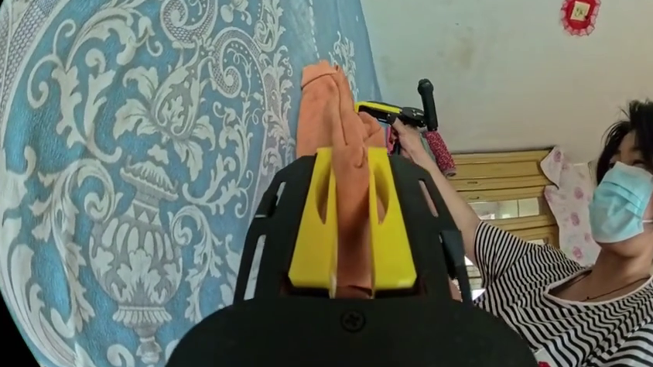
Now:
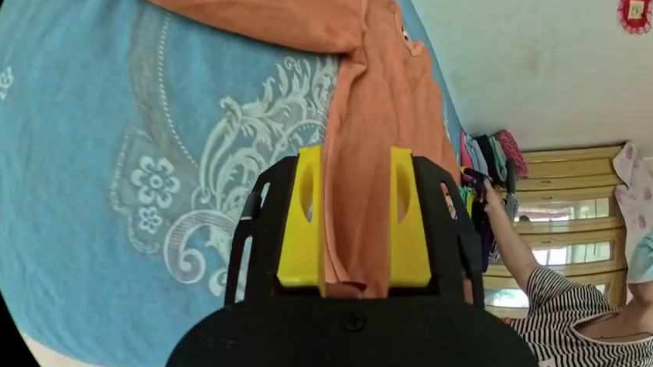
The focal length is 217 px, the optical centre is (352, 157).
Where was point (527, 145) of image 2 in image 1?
[453, 147]
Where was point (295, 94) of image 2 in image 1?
out of view
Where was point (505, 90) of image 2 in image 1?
[435, 83]
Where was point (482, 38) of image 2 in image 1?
[418, 20]
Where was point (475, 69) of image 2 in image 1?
[406, 55]
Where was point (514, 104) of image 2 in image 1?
[442, 100]
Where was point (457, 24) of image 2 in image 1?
[394, 1]
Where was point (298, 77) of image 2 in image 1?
out of view
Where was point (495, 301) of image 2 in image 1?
hidden
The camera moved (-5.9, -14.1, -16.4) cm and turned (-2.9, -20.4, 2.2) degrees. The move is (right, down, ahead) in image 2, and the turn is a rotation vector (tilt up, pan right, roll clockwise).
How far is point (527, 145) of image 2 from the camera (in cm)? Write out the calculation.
In image 1: (453, 147)
Lens distortion: too large to triangulate
Estimated depth ~ 178.7 cm
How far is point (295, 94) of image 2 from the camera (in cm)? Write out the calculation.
In image 1: out of view, so can't triangulate
Estimated depth ~ 30.2 cm
